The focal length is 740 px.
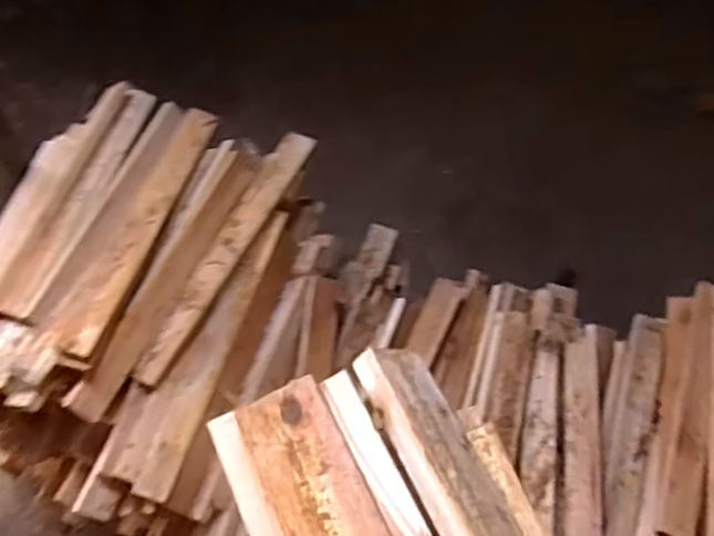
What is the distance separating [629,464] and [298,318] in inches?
23.46

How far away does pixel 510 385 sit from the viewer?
1267 mm

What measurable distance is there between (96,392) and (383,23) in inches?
63.50

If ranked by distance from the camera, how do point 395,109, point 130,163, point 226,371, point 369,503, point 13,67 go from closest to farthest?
1. point 369,503
2. point 226,371
3. point 130,163
4. point 13,67
5. point 395,109

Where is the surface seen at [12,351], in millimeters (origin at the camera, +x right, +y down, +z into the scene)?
(-523, 127, 1130)

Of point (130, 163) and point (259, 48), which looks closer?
point (130, 163)

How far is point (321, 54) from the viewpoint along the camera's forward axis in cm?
239.8

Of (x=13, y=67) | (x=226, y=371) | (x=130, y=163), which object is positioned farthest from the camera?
(x=13, y=67)

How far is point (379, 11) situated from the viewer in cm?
234.1

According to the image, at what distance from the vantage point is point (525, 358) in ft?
4.217

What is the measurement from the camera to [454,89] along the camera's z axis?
2.283 metres

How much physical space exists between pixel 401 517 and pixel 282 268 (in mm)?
882

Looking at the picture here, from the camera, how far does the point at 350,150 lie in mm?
2423

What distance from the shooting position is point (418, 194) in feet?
7.747

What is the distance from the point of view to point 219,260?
1.233 metres

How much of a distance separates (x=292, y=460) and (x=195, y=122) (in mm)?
1032

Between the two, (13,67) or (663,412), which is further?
(13,67)

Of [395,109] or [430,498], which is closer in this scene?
[430,498]

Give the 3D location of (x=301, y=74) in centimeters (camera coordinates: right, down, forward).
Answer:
(-18.0, -62.9, 242.0)

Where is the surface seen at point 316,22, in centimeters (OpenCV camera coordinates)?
(-13.1, -78.5, 238.0)

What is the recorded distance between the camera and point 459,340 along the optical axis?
1.347 meters

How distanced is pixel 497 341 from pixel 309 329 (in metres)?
0.333

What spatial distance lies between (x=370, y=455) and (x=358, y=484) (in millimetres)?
18
